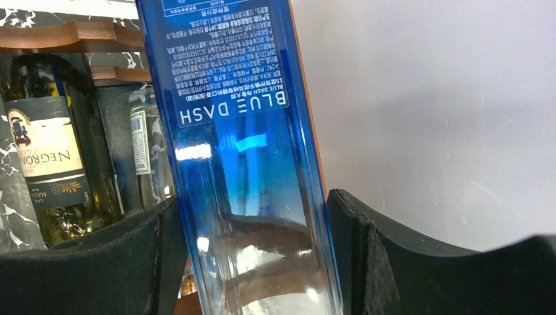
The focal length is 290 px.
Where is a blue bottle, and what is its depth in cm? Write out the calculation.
Location: (221, 42)
Endpoints: (172, 169), (315, 142)
Size in the image = √((315 − 172)² + (169 − 142)²) = 146 px
Real size ≈ 5.9 cm
Depth = focal length × real size ÷ size in the image = 290 × 5.9 ÷ 146 = 11.7 cm
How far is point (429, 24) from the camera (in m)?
0.215
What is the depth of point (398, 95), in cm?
24.7
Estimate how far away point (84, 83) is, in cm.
27.9
